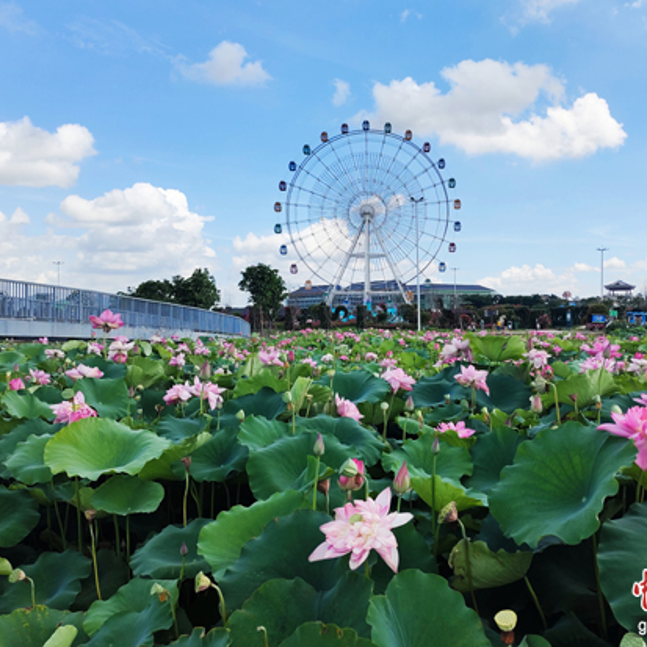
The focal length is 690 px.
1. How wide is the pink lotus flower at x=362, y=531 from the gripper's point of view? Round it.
For the pink lotus flower at x=362, y=531, the width is 0.2 m.
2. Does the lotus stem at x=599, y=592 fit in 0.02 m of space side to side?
yes
